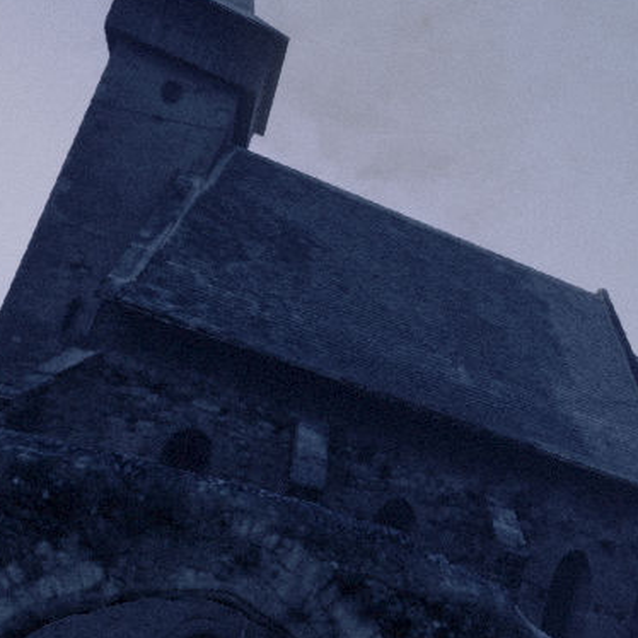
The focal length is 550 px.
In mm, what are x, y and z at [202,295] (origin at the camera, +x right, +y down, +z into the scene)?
(-2325, -405, 11070)

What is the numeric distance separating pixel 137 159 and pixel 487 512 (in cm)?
1130

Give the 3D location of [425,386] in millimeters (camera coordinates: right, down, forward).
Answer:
(2281, 1478, 11528)

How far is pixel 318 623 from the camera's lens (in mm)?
5799

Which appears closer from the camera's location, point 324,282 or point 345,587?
point 345,587

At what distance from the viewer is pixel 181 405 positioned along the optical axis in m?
10.2

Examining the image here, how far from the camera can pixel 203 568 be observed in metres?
5.78

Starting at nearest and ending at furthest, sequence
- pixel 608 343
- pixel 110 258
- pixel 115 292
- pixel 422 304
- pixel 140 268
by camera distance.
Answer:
1. pixel 115 292
2. pixel 140 268
3. pixel 110 258
4. pixel 422 304
5. pixel 608 343

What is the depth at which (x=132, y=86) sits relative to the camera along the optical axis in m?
14.0

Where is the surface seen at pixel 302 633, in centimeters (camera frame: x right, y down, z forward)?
(-18, 354, 575)

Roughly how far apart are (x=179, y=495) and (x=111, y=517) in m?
0.75

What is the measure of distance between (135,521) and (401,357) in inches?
291

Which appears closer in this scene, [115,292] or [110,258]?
[115,292]

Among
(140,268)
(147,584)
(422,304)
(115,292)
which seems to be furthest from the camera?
(422,304)

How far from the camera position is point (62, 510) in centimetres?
570

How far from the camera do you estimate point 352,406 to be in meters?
10.9

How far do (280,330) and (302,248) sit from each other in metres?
3.16

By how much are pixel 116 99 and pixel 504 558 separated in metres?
13.4

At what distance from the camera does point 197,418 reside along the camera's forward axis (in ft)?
33.5

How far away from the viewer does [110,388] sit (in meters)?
10.0

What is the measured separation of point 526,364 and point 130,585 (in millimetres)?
10878

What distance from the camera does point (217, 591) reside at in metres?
5.76

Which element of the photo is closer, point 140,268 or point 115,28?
point 140,268
